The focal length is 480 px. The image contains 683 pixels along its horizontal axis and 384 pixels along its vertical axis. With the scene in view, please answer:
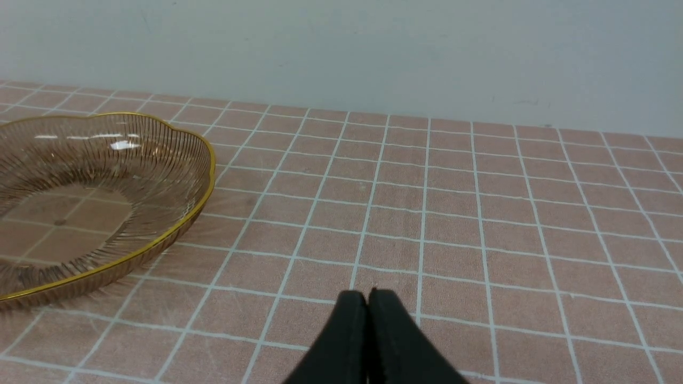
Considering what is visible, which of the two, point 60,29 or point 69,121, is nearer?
point 69,121

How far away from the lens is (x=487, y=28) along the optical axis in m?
0.470

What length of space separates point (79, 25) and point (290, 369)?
0.461 m

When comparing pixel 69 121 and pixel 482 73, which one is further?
pixel 482 73

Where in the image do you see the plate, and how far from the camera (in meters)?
[106, 175], 0.409 meters

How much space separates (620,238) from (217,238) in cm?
30.8

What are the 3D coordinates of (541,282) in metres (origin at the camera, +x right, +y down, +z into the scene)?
(0.131, 0.057, 0.334)

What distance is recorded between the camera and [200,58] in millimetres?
530

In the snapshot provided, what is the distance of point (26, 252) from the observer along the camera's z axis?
33.5cm

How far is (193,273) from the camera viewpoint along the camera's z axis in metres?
0.329

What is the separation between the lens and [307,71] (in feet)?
1.714

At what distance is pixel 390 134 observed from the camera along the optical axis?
50.5cm

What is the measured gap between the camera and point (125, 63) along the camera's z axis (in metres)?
0.546

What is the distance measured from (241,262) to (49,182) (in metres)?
0.189

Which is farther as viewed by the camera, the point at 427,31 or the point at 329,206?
the point at 427,31

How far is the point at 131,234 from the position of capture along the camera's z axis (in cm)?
35.1

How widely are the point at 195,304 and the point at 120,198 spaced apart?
0.136 metres

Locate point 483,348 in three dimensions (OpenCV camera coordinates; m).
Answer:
(0.078, 0.088, 0.288)
